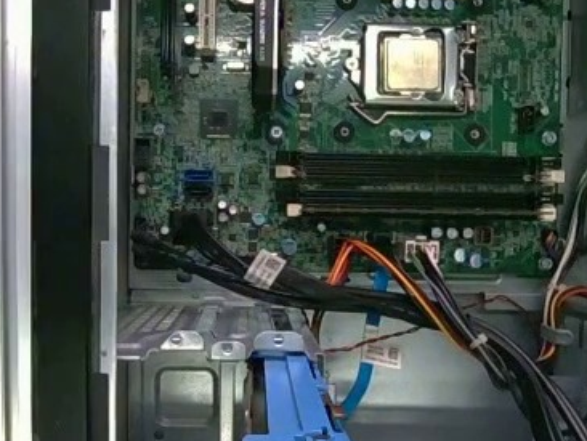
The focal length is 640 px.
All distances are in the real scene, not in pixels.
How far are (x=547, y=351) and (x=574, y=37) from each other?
0.182 metres

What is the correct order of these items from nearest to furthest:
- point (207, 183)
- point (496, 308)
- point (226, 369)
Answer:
point (226, 369) < point (207, 183) < point (496, 308)

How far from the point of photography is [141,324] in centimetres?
27.1

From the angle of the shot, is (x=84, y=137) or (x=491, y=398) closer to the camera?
(x=84, y=137)

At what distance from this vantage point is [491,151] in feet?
1.229

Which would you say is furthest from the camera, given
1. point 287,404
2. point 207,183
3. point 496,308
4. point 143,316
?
point 496,308

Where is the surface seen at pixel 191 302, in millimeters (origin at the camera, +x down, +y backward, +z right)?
(46, -353, -57)

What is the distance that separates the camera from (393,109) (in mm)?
368

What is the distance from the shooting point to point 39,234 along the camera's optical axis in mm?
201

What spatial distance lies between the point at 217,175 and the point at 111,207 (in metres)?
0.154

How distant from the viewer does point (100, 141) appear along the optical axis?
0.208m

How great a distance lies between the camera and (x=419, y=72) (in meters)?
0.367

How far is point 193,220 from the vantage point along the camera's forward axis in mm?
313

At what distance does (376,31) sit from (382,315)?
0.530ft

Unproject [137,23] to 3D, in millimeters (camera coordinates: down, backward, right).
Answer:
(-112, -360, -89)

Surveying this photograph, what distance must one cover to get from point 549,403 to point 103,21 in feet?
0.821

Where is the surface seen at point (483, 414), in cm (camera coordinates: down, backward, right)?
(11.9, -39.2, 11.6)

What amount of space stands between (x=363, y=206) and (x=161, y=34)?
14.8cm

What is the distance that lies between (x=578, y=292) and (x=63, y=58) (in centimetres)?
28.9

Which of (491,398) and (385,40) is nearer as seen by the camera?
(385,40)

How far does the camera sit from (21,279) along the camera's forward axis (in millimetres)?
373

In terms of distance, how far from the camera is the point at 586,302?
33.7 centimetres
